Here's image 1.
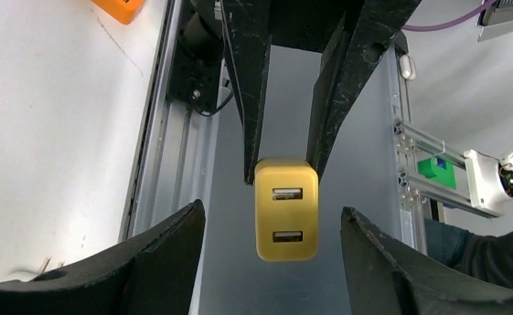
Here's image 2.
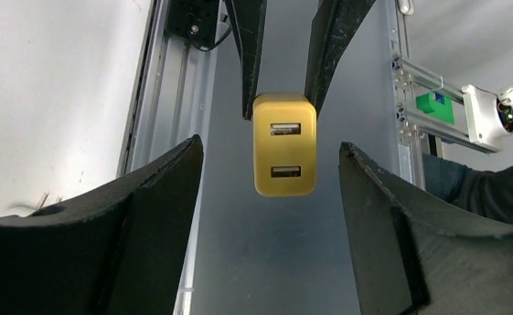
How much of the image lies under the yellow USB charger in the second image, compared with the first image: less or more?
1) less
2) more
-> 2
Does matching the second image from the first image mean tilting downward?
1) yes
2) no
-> 1
